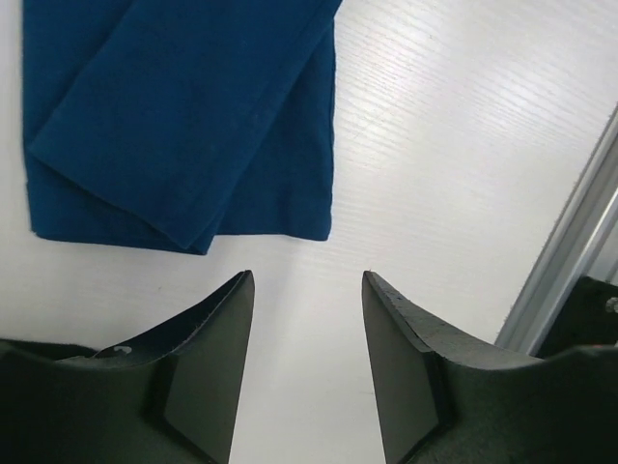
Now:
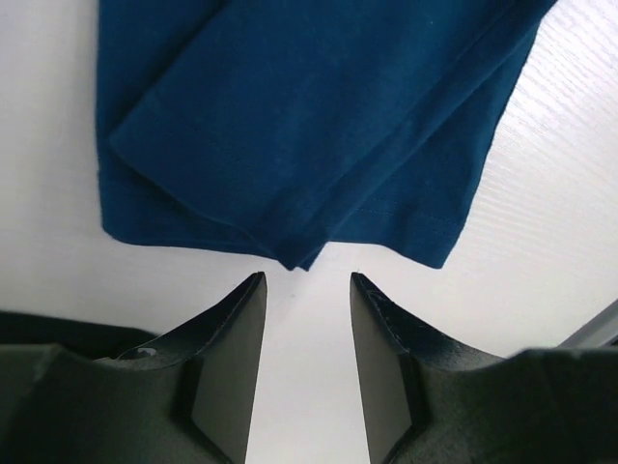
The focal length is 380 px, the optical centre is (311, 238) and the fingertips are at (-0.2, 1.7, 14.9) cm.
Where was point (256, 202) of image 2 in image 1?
[149, 190]
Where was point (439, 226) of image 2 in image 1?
[311, 203]
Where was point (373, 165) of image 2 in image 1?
[235, 152]
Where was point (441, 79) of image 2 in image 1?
[270, 82]
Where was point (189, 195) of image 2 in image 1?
[96, 187]
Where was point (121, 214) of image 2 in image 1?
[46, 214]
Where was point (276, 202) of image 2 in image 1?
[165, 189]
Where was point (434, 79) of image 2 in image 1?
[264, 82]
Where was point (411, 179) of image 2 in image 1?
[281, 169]
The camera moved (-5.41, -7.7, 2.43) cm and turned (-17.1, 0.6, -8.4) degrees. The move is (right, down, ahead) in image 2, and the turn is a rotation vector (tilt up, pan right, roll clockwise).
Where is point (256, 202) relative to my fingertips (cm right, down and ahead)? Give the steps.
Same point in image 1: (149, 190)
Lens distortion: small
Corrected for the turn = (149, 190) rotated by (17.1, -0.6, 8.4) degrees = (146, 39)
Shift in y = 39 - 202 = -163 px
Pixels from centre = 39 - 238 = -199 px
Depth = (focal length * move down - pixels from centre * move ahead) / shift = (380 * (-7.7) - (-199) * 2.43) / (-163) = (-2926 - (-483.57)) / (-163) = -2442.43 / (-163) = 15.0 cm
Right of the camera = (x - centre x) * depth / focal length = (256 - 311) * 15.0 / 380 = -2.2 cm
Down from the camera = (y - centre y) * depth / focal length = (202 - 238) * 15.0 / 380 = -1.4 cm
From the fingertips = (right, down, depth) - fingertips = (-2.2, -1.4, 15.0) - (-0.2, 1.7, 14.9) = (-2.0, -3.1, 0.1) cm
Is that point where the fingertips would close? no
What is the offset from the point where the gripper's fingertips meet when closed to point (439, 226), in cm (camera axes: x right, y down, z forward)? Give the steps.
Same point in image 1: (311, 203)
Lens distortion: small
Corrected for the turn = (311, 203) rotated by (17.1, -0.6, 8.4) degrees = (321, 82)
Shift in y = 82 - 226 = -144 px
Pixels from centre = 82 - 238 = -156 px
Depth = (focal length * move down - pixels from centre * move ahead) / shift = (380 * (-7.7) - (-156) * 2.43) / (-144) = (-2926 - (-379.08)) / (-144) = -2546.92 / (-144) = 17.7 cm
Right of the camera = (x - centre x) * depth / focal length = (439 - 311) * 17.7 / 380 = 6.0 cm
Down from the camera = (y - centre y) * depth / focal length = (226 - 238) * 17.7 / 380 = -0.6 cm
From the fingertips = (right, down, depth) - fingertips = (6.0, -0.6, 17.7) - (-0.2, 1.7, 14.9) = (6.2, -2.3, 2.8) cm
Is that point where the fingertips would close? no
